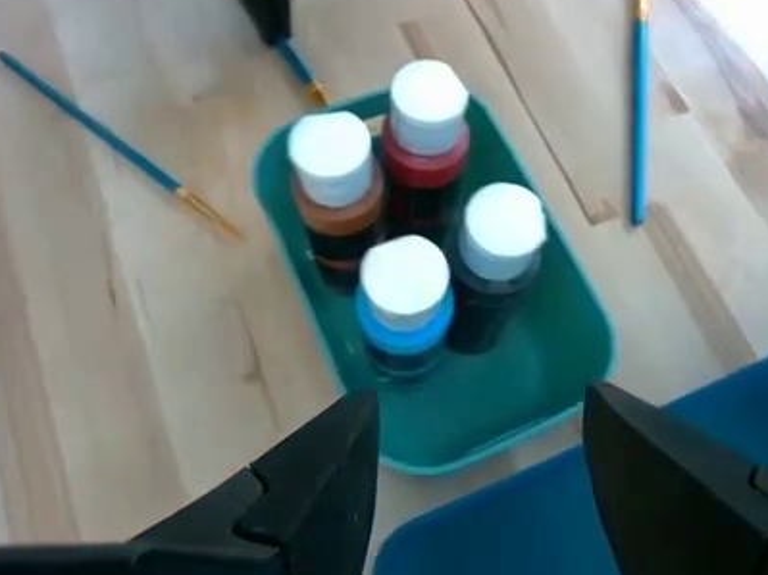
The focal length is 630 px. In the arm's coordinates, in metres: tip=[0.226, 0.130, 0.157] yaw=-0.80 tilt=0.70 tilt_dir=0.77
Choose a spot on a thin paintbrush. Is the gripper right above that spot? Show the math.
Thin paintbrush: at (193, 200)
Where the gripper would land: (460, 489)
Offset right in the image ≈ -0.129 m
Offset up in the image ≈ 0.135 m
Image right, in the arm's axes = (cos(yaw), sin(yaw)) = (cos(-0.80), sin(-0.80)) = (0.697, -0.717)
Image up, in the arm's axes = (-sin(yaw), cos(yaw)) = (0.717, 0.697)
Move = offset right × image right + offset up × image up = -0.129 × (0.697, -0.717) + 0.135 × (0.717, 0.697) = (0.007, 0.187) m
Goal = tip + move = (0.226, 0.130) + (0.007, 0.187) = (0.233, 0.317) m
Distance to move = √(0.007² + 0.187²) = 0.187 m
Lined up (within 0.02 m)? 0.187 ≥ 0.02, so no
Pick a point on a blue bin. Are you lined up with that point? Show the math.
Blue bin: at (497, 574)
Where the gripper would land: (460, 489)
Offset right in the image ≈ 0.015 m
Offset up in the image ≈ -0.033 m
Image right, in the arm's axes = (cos(yaw), sin(yaw)) = (cos(-0.80), sin(-0.80)) = (0.697, -0.717)
Image up, in the arm's axes = (-sin(yaw), cos(yaw)) = (0.717, 0.697)
Move = offset right × image right + offset up × image up = 0.015 × (0.697, -0.717) + (-0.033) × (0.717, 0.697) = (-0.013, -0.034) m
Goal = tip + move = (0.226, 0.130) + (-0.013, -0.034) = (0.213, 0.096) m
Distance to move = √((-0.013)² + (-0.034)²) = 0.036 m
Lined up (within 0.02 m)? 0.036 ≥ 0.02, so no
